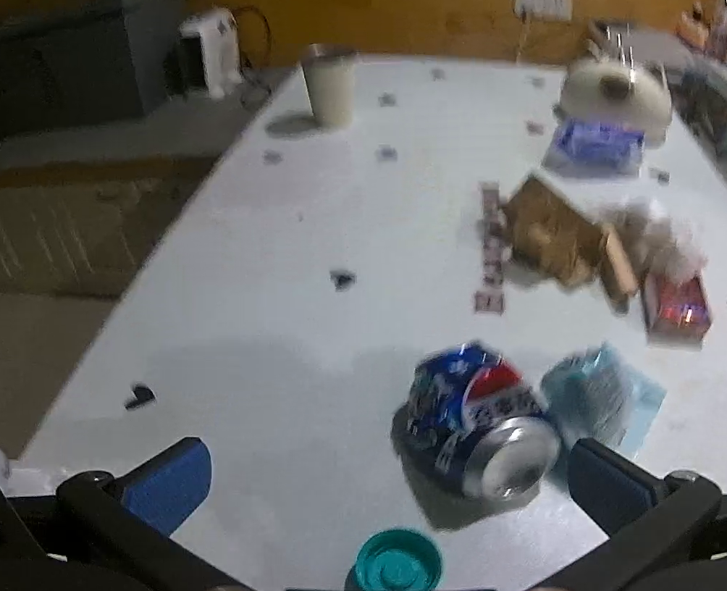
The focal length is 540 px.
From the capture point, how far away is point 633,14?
131.6cm

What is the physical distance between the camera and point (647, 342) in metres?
0.42

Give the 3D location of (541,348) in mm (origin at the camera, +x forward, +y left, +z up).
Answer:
(430, -147, -43)

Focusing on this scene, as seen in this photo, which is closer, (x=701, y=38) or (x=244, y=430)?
(x=244, y=430)

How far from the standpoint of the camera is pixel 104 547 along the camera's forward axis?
74mm

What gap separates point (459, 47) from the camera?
1506 millimetres

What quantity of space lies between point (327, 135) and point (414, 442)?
52.2cm

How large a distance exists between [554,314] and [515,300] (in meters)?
0.04

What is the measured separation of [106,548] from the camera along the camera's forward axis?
7.3cm

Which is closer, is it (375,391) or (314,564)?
(314,564)

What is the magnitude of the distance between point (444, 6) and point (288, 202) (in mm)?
1156

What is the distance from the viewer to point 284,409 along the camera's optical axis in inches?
15.69

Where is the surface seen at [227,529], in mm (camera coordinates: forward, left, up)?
(324, 91, -153)

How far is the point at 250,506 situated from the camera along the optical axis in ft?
1.11

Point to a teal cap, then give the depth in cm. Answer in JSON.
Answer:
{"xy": [396, 560], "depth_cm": 29.8}

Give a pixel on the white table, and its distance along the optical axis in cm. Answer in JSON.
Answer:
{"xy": [275, 311], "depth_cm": 48.0}

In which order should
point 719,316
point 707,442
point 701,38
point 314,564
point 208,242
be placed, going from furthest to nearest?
point 701,38 > point 208,242 > point 719,316 > point 707,442 > point 314,564

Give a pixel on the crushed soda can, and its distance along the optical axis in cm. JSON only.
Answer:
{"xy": [474, 430], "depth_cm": 31.5}

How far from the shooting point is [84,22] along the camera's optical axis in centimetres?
122.3

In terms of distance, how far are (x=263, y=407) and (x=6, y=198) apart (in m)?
1.52
